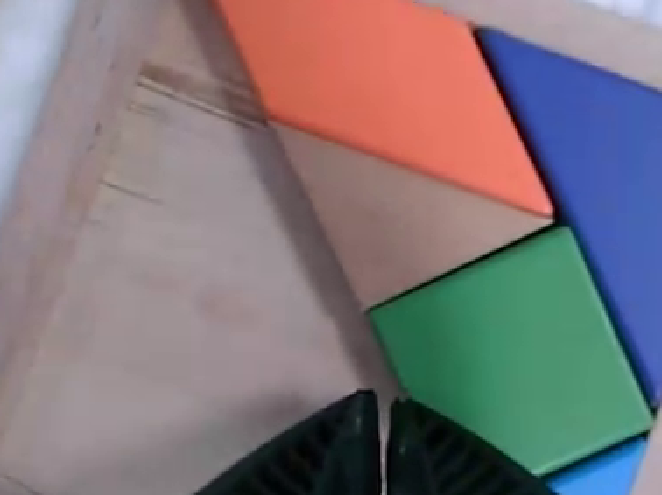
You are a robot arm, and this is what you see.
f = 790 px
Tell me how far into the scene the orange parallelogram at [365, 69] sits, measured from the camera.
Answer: Approx. 12.7 centimeters
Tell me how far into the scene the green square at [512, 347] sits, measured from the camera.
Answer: Approx. 12.8 centimeters
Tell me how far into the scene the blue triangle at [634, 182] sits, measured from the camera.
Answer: Approx. 12.7 centimeters
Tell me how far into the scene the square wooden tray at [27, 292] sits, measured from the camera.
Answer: Approx. 13.3 centimeters
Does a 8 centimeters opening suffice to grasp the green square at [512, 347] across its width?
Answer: Yes
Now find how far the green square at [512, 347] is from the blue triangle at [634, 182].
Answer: Approx. 3.3 centimeters
